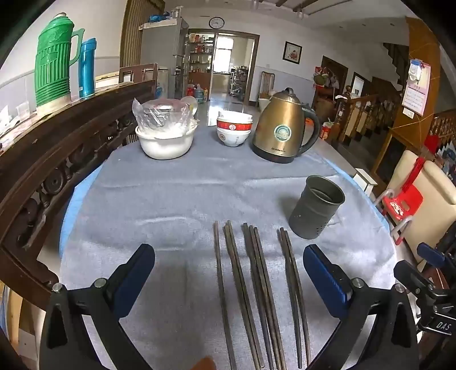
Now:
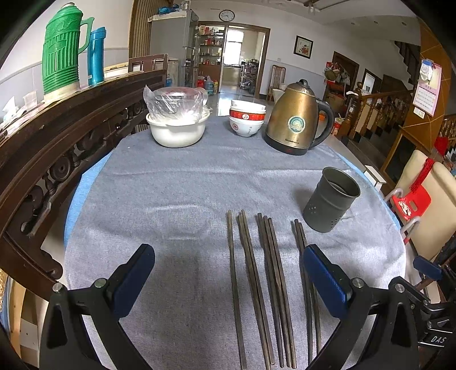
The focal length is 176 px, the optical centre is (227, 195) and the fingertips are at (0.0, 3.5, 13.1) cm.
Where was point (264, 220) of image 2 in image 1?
[250, 229]
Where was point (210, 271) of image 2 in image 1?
[199, 280]
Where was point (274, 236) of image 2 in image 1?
[259, 244]
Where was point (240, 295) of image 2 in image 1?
[228, 302]
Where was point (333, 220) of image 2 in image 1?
[318, 226]
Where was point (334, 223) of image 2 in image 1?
[319, 230]
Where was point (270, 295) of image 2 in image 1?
[257, 301]
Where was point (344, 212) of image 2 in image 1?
[329, 218]
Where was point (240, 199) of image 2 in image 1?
[226, 210]
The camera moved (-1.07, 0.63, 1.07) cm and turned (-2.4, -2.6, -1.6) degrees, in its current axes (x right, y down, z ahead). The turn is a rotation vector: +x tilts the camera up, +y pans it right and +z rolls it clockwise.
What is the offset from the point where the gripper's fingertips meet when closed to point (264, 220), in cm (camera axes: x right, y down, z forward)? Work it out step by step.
In image 1: (250, 229)
Lens distortion: small
Without the rotation = (250, 229) rotated by (2.4, 2.6, 1.6) degrees = (257, 222)
Shift in x = 257 − 264 = -7 px, too small to triangulate
Estimated depth ≈ 28.0 cm
Right of the camera ≈ 6.1 cm
Down from the camera ≈ 4.1 cm
Offset = (right, down, depth) − fingertips = (6.1, 4.1, 28.0) − (0.0, 3.5, 13.1) = (6.1, 0.6, 14.9) cm
Would closing now pinch that exact spot? no
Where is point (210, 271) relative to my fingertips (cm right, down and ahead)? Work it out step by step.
In image 1: (199, 280)
Lens distortion: small
Without the rotation = (199, 280) rotated by (2.4, 2.6, 1.6) degrees = (205, 270)
Shift in x = 205 − 210 = -5 px, too small to triangulate
Estimated depth ≈ 21.9 cm
Right of the camera ≈ -2.2 cm
Down from the camera ≈ 10.3 cm
Offset = (right, down, depth) − fingertips = (-2.2, 10.3, 21.9) − (0.0, 3.5, 13.1) = (-2.2, 6.8, 8.8) cm
Would closing now pinch that exact spot? no
